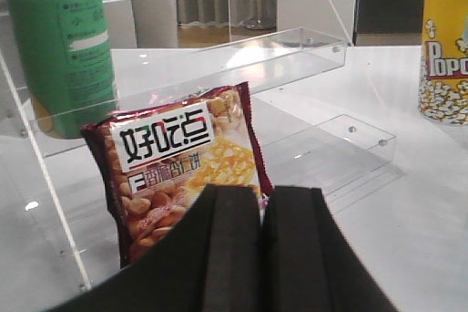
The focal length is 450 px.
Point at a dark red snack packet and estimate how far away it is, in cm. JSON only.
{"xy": [181, 164], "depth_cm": 35.0}
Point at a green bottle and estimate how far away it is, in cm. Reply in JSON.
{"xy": [57, 27], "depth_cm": 31.5}
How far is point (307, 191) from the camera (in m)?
0.112
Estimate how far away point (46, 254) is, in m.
0.381
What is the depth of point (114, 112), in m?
0.348
